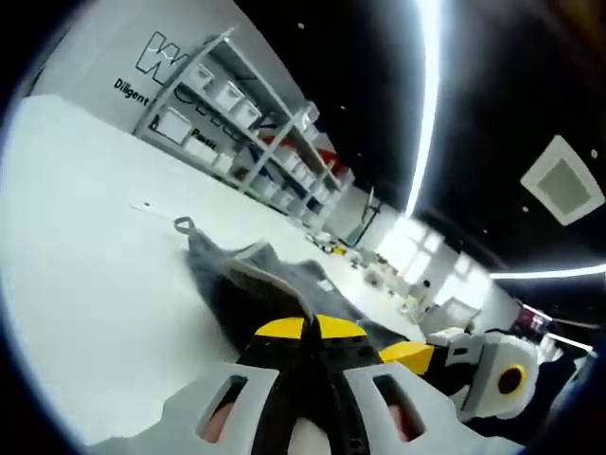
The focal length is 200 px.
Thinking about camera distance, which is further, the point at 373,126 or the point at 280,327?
the point at 373,126

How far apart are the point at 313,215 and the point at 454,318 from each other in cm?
411.5

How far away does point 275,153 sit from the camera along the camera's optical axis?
9.974ft

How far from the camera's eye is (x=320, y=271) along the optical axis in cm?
50.5

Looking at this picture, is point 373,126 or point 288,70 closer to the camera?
point 288,70

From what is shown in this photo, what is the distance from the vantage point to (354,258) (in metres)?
1.59

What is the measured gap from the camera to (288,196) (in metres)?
3.58

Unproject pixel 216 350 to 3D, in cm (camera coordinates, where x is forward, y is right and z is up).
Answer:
(12.3, -7.0, -9.6)

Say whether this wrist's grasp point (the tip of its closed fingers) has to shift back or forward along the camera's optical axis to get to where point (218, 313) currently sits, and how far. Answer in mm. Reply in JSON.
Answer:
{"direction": "forward", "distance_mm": 41}

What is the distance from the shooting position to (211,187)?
692 mm

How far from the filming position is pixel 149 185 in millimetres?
292

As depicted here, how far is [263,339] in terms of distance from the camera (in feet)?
0.27

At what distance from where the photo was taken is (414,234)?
5.58m

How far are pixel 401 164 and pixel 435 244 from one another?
3.10 m

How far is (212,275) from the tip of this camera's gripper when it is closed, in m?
0.13

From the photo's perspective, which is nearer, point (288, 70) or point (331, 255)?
point (331, 255)

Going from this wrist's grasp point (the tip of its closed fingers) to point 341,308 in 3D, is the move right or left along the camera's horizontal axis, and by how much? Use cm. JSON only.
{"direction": "right", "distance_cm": 7.8}

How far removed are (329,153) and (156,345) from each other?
5.03 meters

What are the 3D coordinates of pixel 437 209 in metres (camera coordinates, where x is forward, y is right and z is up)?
(4.256, 3.293, 0.446)

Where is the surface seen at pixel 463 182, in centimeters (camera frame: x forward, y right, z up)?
(272.6, 281.0, 79.3)

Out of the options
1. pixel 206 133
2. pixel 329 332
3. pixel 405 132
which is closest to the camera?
pixel 329 332

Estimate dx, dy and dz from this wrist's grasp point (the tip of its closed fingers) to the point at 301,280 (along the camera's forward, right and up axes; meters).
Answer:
(0.288, -0.008, -0.061)

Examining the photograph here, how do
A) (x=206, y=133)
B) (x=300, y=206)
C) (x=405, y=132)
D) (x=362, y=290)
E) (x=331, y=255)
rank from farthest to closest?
(x=300, y=206) > (x=405, y=132) > (x=206, y=133) > (x=331, y=255) > (x=362, y=290)

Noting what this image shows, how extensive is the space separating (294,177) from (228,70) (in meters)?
2.00

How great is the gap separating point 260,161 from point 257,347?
261.5cm

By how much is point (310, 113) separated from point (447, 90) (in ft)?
6.44

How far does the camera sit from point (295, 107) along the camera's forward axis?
261.8cm
